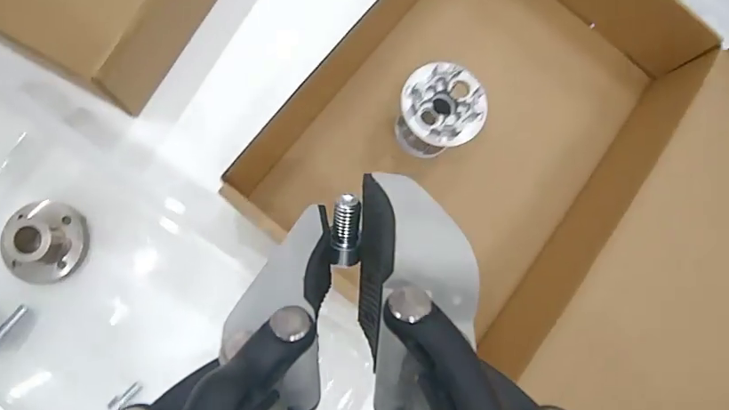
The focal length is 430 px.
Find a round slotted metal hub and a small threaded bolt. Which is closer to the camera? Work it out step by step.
Round slotted metal hub: pixel (45, 234), depth ≈ 26.8 cm
Small threaded bolt: pixel (346, 211), depth ≈ 11.7 cm
Depths: 11.7 < 26.8
Answer: small threaded bolt
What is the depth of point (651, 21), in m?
0.324
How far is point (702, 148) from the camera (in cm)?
28.3
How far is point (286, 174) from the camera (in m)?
0.309
